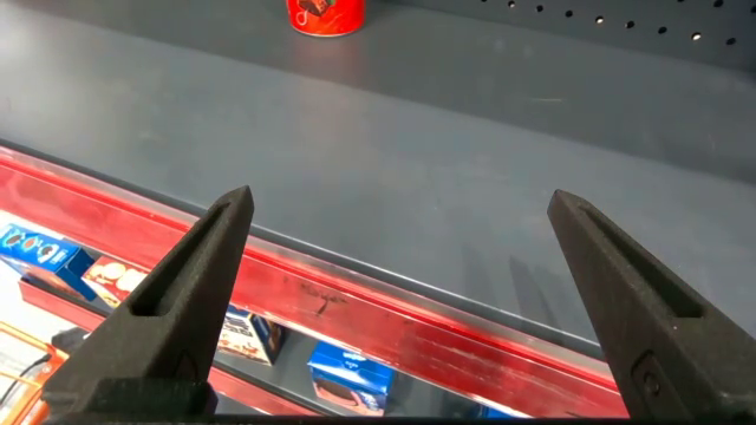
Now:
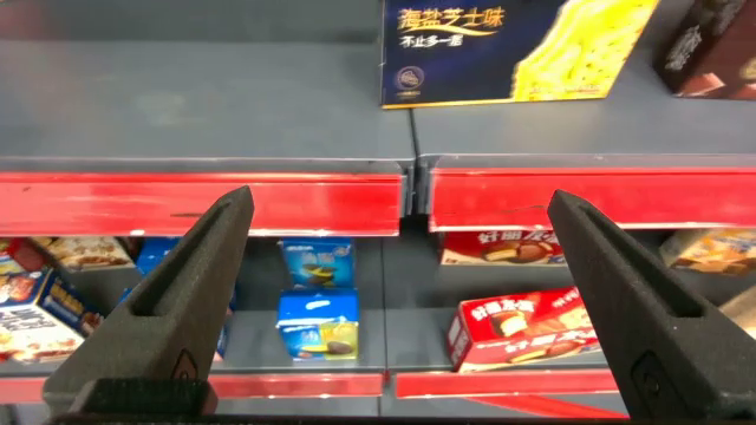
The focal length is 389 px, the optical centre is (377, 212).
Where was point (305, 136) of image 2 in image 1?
out of view
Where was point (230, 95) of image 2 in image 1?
[667, 240]
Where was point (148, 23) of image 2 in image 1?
[505, 79]
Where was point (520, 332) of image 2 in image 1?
out of view
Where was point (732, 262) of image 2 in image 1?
out of view
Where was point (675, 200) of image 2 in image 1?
out of view
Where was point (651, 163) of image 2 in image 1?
out of view
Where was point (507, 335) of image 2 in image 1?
out of view
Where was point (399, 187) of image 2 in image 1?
out of view
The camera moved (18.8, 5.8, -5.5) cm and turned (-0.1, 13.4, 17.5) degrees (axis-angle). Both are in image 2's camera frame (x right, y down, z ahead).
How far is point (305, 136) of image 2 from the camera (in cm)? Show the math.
In image 1: out of view, so can't triangulate
Depth by eye ≈ 23.6 cm
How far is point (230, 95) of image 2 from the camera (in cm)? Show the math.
In image 1: (667, 240)
Lens distortion: small
Corrected for the turn = (667, 240) rotated by (0.1, -13.4, -17.5) degrees = (541, 171)
Disparity in x = 541 − 230 = 311 px
Pixels from centre = 541 − 377 = 164 px
Depth = (focal length × move right − pixels from centre × move ahead) / disparity = (389 × 18.8 − 164 × (-5.5)) / 311 = (7313.2 − (-902)) / 311 = 8215.2 / 311 = 26.4 cm
